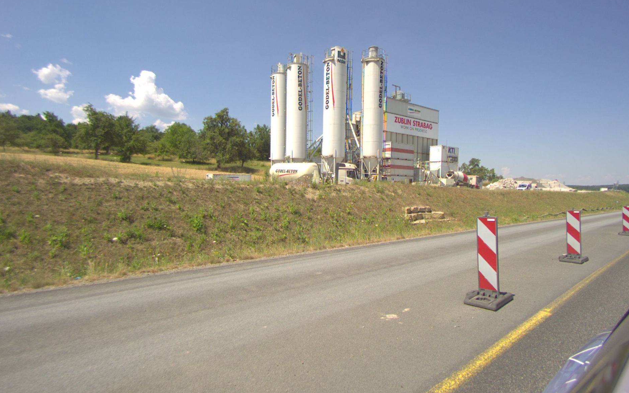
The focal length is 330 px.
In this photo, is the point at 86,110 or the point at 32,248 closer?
the point at 32,248

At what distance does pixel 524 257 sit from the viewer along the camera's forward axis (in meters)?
8.19

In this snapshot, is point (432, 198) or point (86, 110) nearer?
point (432, 198)

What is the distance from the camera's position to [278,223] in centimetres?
1310

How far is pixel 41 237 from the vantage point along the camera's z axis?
319 inches

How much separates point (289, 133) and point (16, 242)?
37.7 meters

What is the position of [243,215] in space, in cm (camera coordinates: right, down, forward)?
(-266, 69, 1250)

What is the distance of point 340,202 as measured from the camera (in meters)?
16.7

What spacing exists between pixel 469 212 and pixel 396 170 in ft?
101

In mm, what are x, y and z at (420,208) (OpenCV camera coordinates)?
(6577, 738, 20726)

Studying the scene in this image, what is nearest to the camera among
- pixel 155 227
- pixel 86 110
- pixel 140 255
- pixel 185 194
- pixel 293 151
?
pixel 140 255

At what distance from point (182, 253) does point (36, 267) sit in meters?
3.23

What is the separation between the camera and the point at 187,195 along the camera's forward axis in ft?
39.5

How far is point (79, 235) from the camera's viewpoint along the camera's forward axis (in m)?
8.63

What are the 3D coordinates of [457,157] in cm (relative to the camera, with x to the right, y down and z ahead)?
(2735, -713, 6410)

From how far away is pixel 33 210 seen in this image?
28.2 ft

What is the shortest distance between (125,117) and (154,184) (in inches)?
2500

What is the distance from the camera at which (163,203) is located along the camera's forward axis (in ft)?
36.3

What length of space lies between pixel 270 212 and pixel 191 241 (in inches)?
154

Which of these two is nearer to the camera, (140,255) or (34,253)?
(34,253)

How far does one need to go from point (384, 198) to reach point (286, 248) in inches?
439

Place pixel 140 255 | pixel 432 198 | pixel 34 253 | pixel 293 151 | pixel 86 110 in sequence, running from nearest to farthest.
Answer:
pixel 34 253
pixel 140 255
pixel 432 198
pixel 293 151
pixel 86 110

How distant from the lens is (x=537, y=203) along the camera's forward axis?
35.2m
